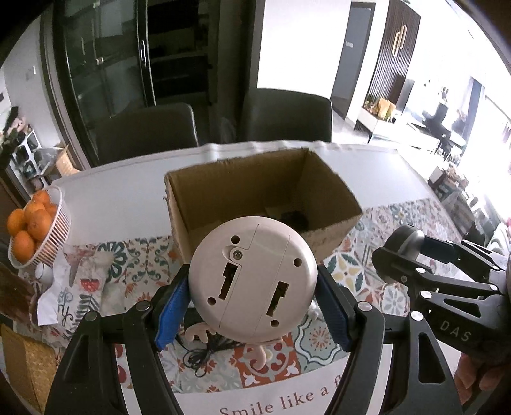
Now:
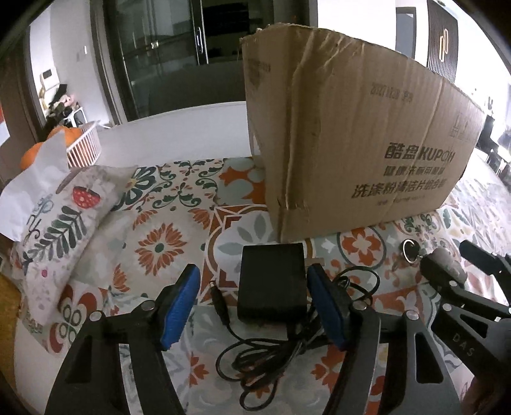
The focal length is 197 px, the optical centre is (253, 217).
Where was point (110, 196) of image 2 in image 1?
[103, 276]
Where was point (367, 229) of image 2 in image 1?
hidden
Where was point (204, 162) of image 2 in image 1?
[156, 239]
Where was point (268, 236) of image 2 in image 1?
hidden
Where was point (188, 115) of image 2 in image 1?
[134, 171]
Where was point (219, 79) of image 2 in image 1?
[157, 126]
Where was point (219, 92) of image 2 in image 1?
[158, 139]
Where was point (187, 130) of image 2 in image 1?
[137, 196]
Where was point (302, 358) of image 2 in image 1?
[223, 355]
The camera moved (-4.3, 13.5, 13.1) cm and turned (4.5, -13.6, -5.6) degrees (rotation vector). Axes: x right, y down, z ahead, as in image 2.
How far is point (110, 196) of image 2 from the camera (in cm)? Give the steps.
In image 1: (103, 276)
Lens distortion: too large to triangulate
Depth ≈ 19.4 cm
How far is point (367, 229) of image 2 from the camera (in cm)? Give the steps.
In image 1: hidden, so can't triangulate
Depth ≈ 16.8 cm
